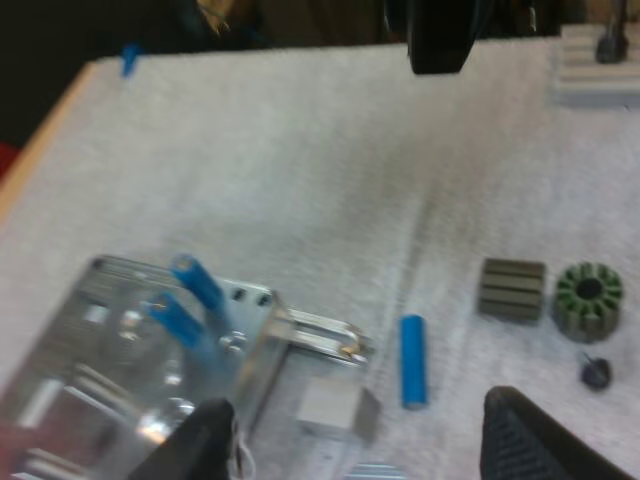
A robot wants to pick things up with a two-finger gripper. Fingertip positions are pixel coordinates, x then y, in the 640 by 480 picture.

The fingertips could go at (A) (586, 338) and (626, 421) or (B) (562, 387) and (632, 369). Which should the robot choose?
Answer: B

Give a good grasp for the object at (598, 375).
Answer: [[563, 374], [631, 385]]

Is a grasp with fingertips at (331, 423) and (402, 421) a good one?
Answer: No

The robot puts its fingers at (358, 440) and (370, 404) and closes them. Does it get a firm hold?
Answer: No

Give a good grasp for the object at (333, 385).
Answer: [[332, 475], [355, 366]]

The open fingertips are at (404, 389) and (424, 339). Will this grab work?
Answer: No

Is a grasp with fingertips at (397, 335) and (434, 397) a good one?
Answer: No

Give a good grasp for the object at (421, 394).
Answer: [[387, 365], [443, 362]]

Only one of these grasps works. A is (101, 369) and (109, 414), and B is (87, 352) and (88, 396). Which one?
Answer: A

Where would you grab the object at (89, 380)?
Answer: [[71, 429], [131, 359]]

